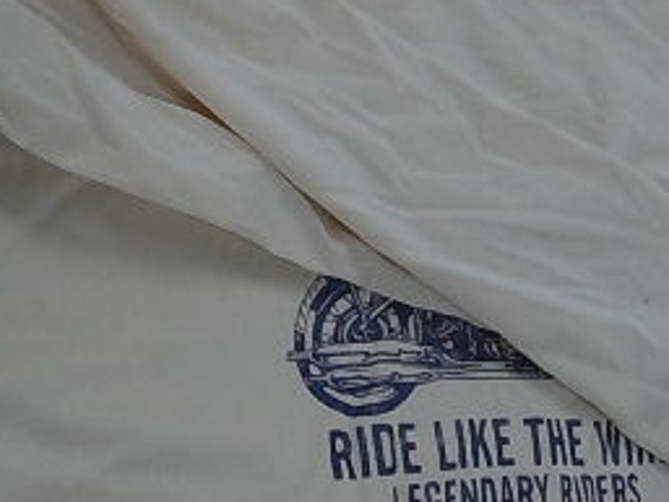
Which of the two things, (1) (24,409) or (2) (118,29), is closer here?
(1) (24,409)

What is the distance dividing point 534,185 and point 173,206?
0.484 feet

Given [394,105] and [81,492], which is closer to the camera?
[81,492]

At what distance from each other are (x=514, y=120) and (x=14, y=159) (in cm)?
18.4

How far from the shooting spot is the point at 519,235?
1.435ft

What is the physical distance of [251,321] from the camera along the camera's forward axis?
383 millimetres

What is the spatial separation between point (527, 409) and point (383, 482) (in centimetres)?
6.8

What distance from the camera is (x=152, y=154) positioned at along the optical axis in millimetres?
363

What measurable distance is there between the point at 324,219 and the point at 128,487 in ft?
0.360

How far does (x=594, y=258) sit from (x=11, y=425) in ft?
0.749

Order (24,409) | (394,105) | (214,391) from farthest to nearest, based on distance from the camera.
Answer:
(394,105) → (214,391) → (24,409)

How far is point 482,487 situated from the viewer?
41.4 centimetres

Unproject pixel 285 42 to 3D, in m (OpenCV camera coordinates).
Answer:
(-0.016, -0.069, 0.405)

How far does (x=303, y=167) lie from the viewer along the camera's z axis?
0.392 meters

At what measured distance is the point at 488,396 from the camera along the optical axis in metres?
0.425

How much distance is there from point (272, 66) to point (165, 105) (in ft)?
0.151

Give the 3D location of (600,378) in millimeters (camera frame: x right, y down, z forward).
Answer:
(98, 47, 445)

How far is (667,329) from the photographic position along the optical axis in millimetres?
471

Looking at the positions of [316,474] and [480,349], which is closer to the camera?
[316,474]

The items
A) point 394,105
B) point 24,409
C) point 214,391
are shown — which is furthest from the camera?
point 394,105

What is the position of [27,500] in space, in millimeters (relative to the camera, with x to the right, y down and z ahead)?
(-86, 70, 337)

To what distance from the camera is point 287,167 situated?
1.287 ft

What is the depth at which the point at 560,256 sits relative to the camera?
447mm
